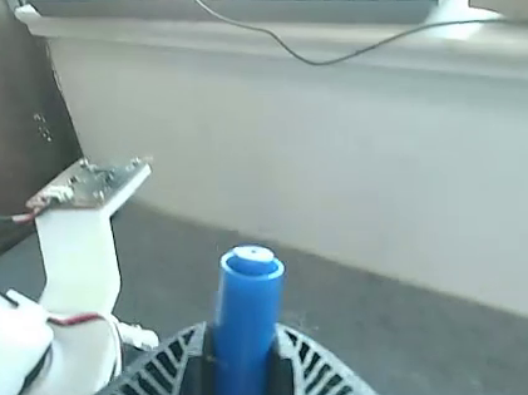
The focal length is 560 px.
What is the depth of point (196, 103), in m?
0.635
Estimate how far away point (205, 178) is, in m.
0.707
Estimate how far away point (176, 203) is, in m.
0.768
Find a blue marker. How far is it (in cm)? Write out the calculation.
Pixel: (251, 271)
Edge pixels: (214, 386), (265, 393)
Span in the image = √((265 - 214)² + (393 - 386)²) = 51 px
Actual span ≈ 1.1 cm
Depth = focal length × actual span / span in the image = 560 × 1.1 / 51 = 12.1 cm
